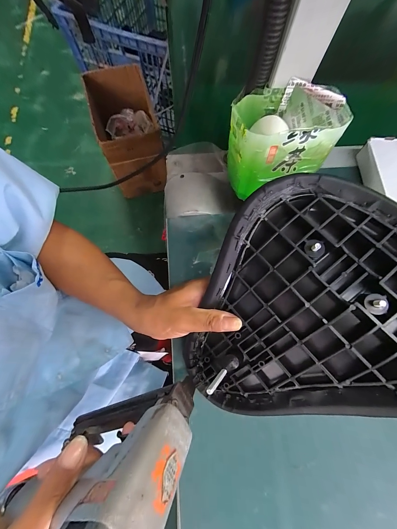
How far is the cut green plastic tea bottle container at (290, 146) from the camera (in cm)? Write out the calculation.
Opposite edges: (226, 164), (353, 115)
True size ≈ 15.1 cm
Size in pixels = √((353 - 226)² + (164 - 115)²) = 136 px
Focal length ≈ 210 px
Distance from the camera = focal length × true size / size in pixels = 210 × 15.1 / 136 = 23.3 cm
